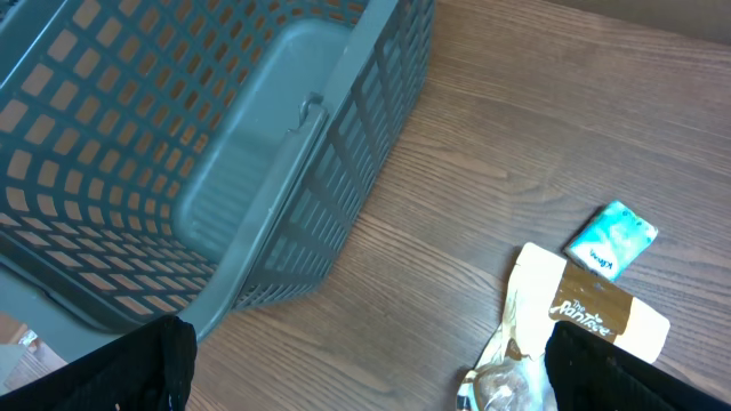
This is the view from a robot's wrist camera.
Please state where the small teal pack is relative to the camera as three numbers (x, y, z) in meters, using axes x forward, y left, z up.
(0.377, -0.258, -0.029)
